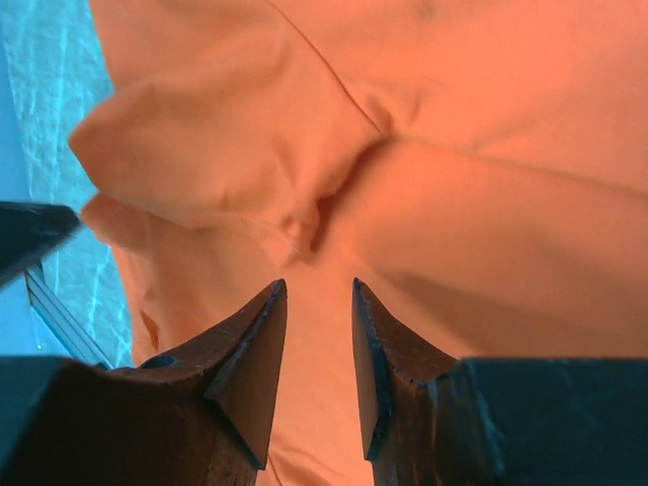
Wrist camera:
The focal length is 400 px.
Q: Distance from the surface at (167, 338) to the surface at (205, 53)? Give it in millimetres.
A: 187
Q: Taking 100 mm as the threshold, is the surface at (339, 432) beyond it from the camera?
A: Yes.
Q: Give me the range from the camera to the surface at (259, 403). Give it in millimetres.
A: 104
